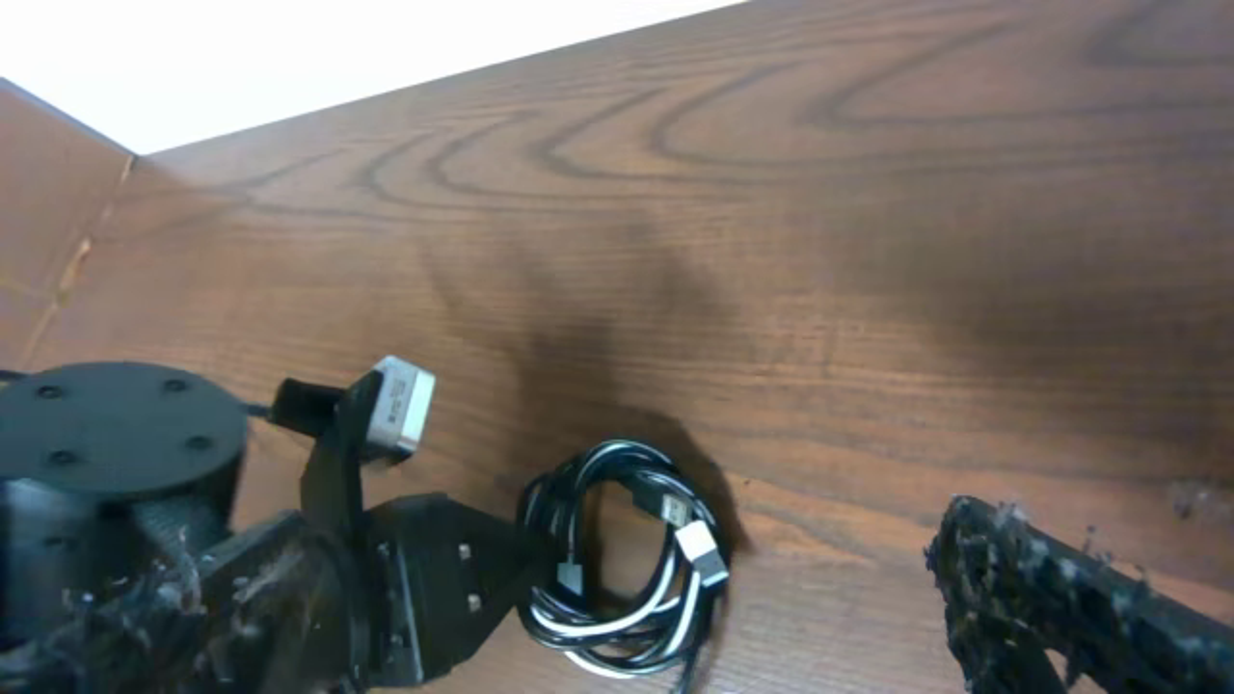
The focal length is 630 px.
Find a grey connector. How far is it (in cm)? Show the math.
Position in the image: (400, 413)
Edges: (386, 448), (408, 362)
Size in the image = √((408 − 386)² + (448 − 362)²) = 89 px
Real size ≈ 3.9 cm
Distance = focal length × real size ÷ size in the image = 630 × 3.9 ÷ 89 = 27.6 cm
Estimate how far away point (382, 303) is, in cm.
48.7
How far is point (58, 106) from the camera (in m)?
0.77
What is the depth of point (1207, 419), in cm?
23.3
